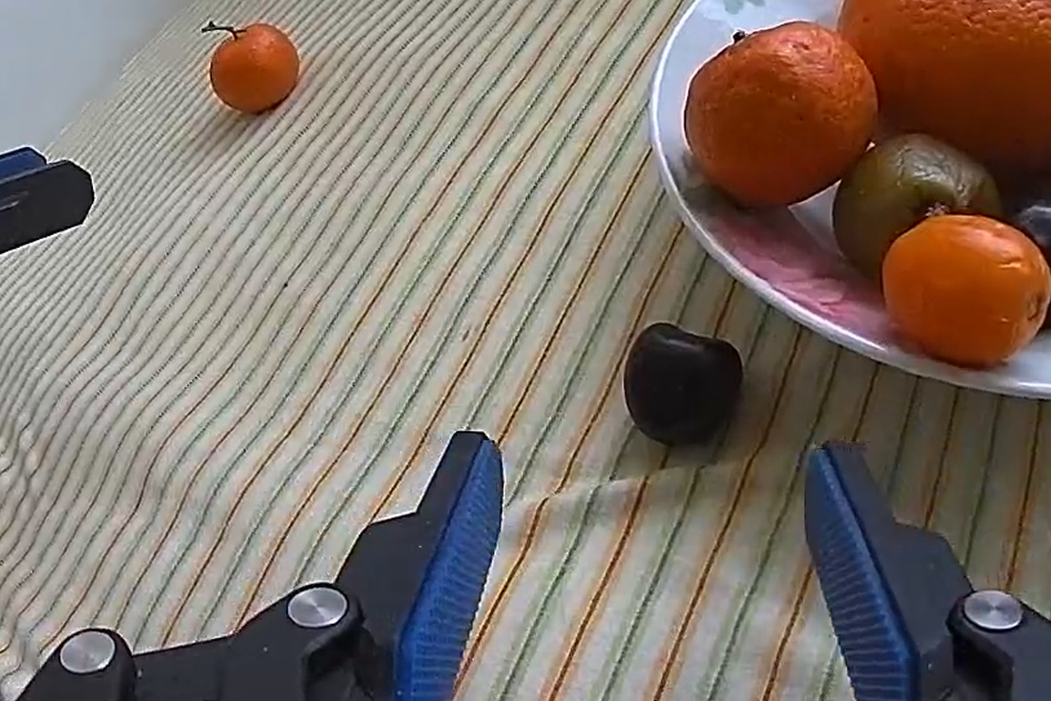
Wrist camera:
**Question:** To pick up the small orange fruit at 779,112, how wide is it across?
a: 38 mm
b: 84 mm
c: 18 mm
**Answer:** a

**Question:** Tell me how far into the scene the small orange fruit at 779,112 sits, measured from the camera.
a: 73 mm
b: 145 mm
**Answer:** b

